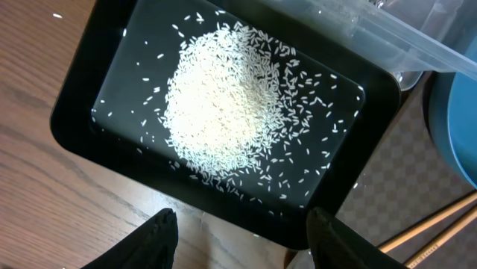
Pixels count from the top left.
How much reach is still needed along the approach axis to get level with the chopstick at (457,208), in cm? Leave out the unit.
14

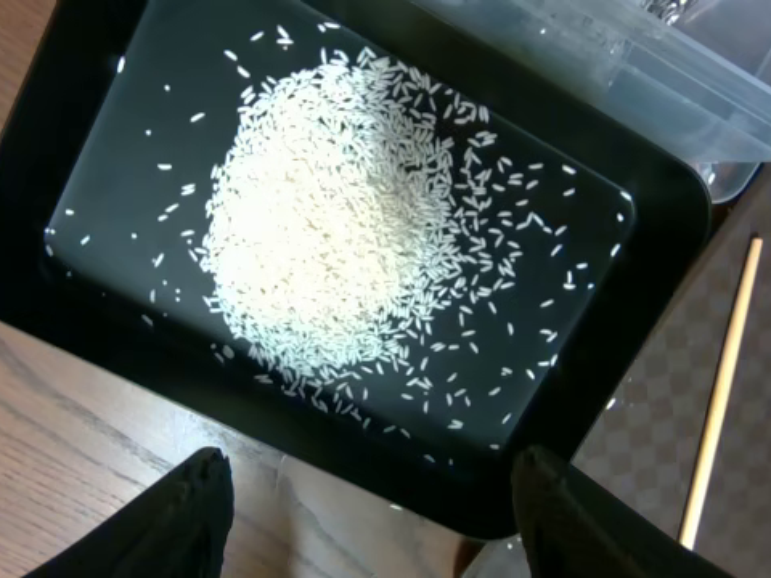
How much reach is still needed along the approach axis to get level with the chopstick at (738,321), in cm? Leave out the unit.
16

